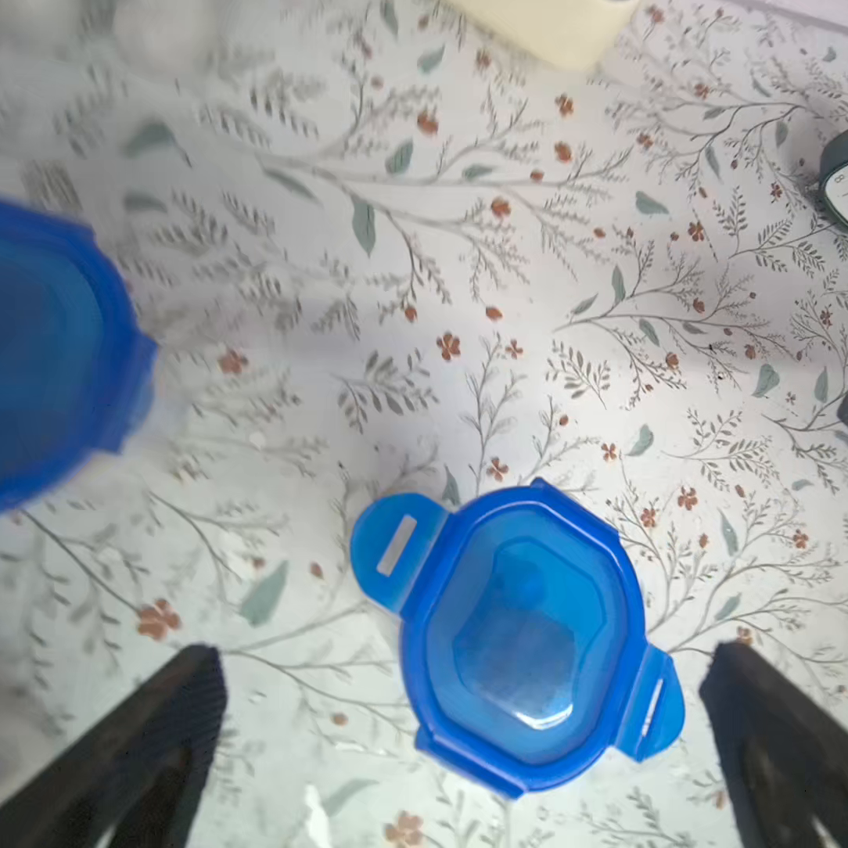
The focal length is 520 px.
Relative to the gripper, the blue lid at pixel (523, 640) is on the right.
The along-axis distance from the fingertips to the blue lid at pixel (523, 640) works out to 5.7 cm.
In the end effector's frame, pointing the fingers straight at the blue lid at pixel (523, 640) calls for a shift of 1.4 cm right and 6.6 cm down.
